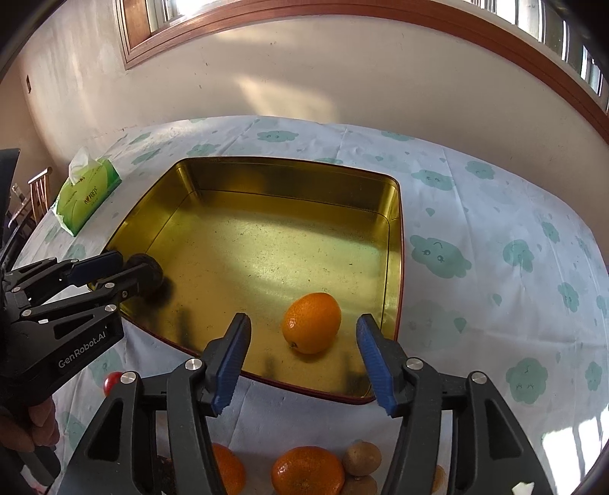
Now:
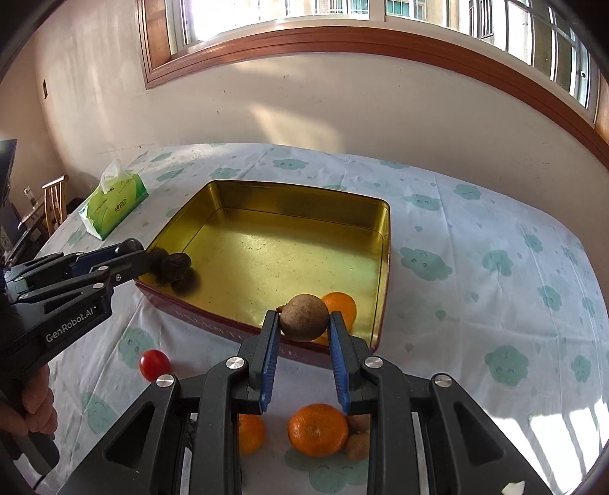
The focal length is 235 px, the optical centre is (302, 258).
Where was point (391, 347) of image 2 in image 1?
hidden
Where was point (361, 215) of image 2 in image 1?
[362, 194]
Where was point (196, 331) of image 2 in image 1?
[162, 347]
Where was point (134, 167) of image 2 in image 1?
[112, 152]
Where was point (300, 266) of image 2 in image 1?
[285, 262]
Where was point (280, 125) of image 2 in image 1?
[268, 96]
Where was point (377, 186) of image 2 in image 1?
[380, 159]
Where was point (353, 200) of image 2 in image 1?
[352, 177]
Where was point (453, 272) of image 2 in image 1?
[472, 267]
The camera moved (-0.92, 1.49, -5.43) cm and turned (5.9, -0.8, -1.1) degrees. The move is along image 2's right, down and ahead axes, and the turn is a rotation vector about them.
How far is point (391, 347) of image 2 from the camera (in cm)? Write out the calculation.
Match in image 1: hidden, so can't triangulate
Depth by eye ≈ 18.5 cm
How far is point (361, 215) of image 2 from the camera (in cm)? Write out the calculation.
Match in image 1: (362, 194)
Lens distortion: small
Corrected for the turn = (362, 194) rotated by (-5.9, 0.8, 1.1) degrees = (365, 220)
Parallax in y = 220 − 215 = 5 px, too small to triangulate
Depth by eye ≈ 27.0 cm
